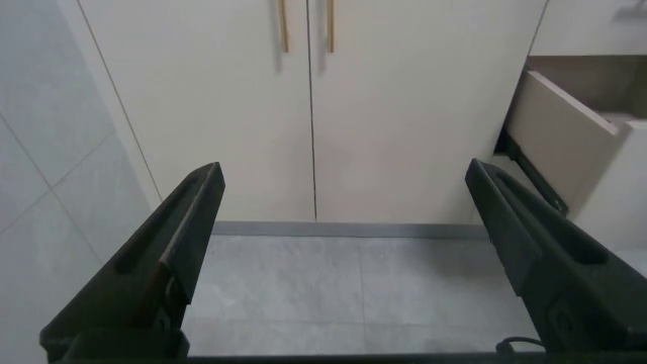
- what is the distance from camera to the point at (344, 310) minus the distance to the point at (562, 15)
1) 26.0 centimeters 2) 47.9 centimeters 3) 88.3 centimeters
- 1) 26.0 centimeters
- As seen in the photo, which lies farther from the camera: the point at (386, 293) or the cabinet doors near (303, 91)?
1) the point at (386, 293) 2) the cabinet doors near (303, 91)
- 1) the point at (386, 293)
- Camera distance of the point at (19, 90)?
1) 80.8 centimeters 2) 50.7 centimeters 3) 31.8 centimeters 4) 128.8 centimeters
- 2) 50.7 centimeters
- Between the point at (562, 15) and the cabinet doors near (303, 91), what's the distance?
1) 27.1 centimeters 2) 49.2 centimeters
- 2) 49.2 centimeters
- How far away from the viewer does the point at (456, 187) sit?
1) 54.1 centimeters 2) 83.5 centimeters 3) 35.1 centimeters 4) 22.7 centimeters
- 2) 83.5 centimeters
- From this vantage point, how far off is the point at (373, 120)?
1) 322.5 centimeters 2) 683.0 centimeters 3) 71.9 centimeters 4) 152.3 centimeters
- 3) 71.9 centimeters
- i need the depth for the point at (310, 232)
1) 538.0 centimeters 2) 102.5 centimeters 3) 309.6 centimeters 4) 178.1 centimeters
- 2) 102.5 centimeters
